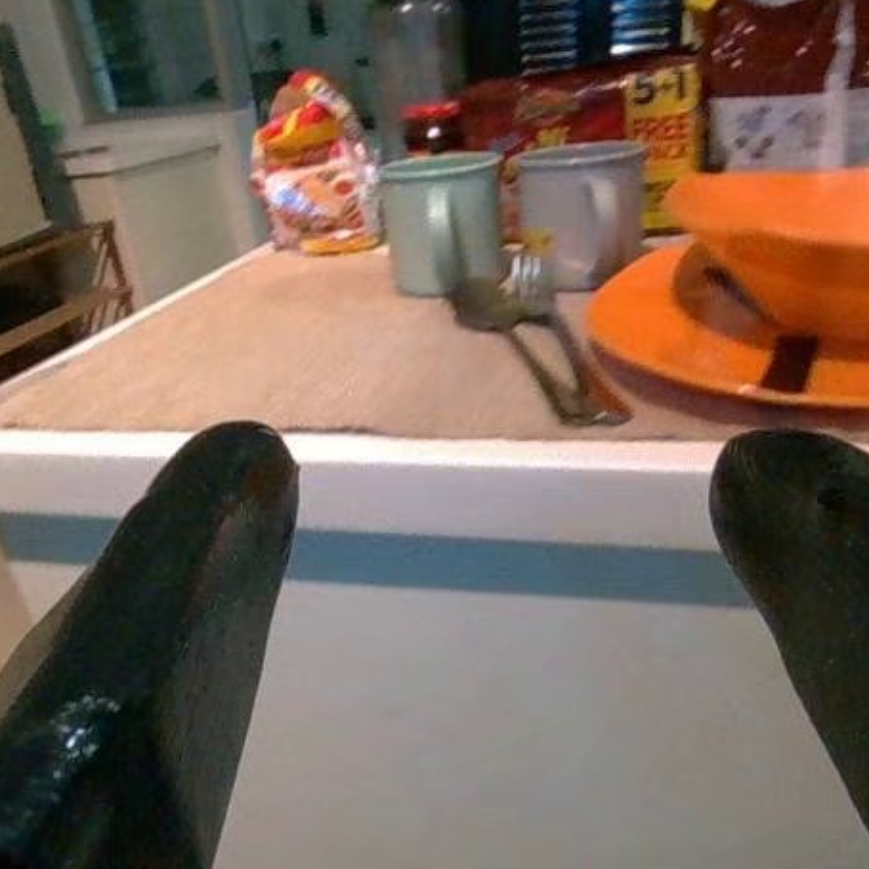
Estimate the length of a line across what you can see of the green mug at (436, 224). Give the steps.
Physical size ≈ 7.2 cm
Edge pixels: (387, 227), (499, 221)
Apparent size = sqrt((499 - 387)^2 + (227 - 221)^2) = 112 px
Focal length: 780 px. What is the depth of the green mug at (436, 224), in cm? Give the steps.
Distance = focal length * physical size / apparent size = 780 * 7.2 / 112 = 50.1 cm
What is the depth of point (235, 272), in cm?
62.4
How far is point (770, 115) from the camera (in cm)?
51.6
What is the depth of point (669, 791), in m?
0.351
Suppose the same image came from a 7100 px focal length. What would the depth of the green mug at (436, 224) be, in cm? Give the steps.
Distance = focal length * physical size / apparent size = 7100 * 7.2 / 112 = 456.4 cm
